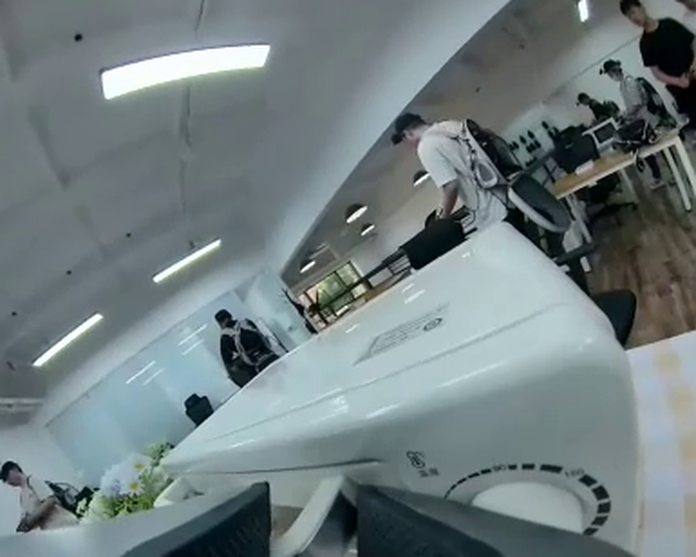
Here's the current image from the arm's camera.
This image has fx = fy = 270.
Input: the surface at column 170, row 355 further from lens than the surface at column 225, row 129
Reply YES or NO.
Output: YES
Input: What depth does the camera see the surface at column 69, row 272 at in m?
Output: About 3.49 m
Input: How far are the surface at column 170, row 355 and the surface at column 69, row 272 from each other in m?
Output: About 2.59 m
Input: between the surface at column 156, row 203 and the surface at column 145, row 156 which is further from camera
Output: The surface at column 156, row 203
